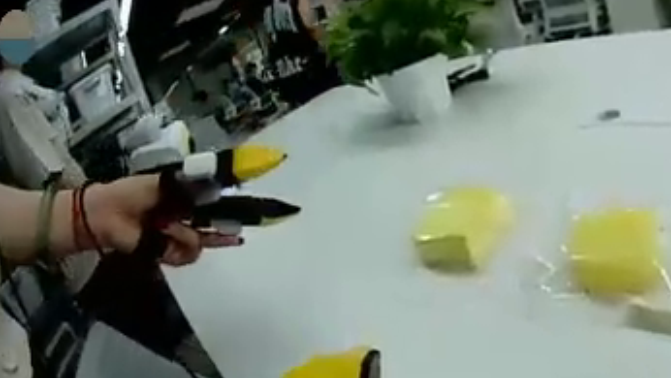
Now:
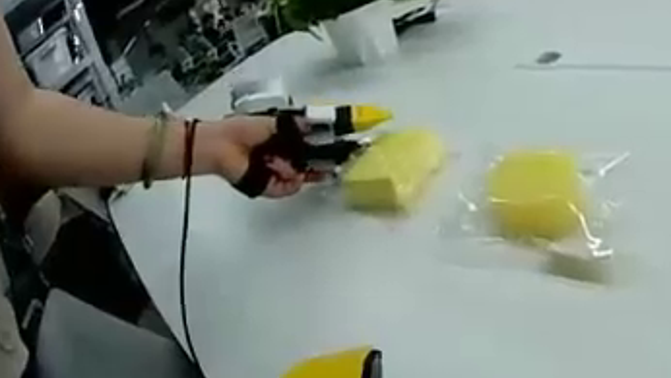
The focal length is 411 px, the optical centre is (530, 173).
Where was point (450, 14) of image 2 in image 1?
[503, 72]
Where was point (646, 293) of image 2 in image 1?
out of view
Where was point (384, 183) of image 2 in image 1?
[457, 240]
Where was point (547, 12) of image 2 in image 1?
[600, 70]
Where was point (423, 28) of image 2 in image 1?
[477, 85]
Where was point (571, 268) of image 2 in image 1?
[654, 322]
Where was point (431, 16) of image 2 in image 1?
[484, 73]
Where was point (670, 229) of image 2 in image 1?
out of view
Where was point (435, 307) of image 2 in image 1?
[518, 363]
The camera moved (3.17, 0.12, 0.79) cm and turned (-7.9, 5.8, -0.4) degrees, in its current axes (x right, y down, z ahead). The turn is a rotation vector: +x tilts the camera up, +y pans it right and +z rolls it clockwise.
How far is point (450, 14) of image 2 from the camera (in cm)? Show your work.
In image 1: (503, 72)
Lens distortion: too large to triangulate
Depth by eye ~ 101.8 cm
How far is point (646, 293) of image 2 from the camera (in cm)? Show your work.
In image 1: out of view, so can't triangulate
Depth by eye ~ 26.3 cm
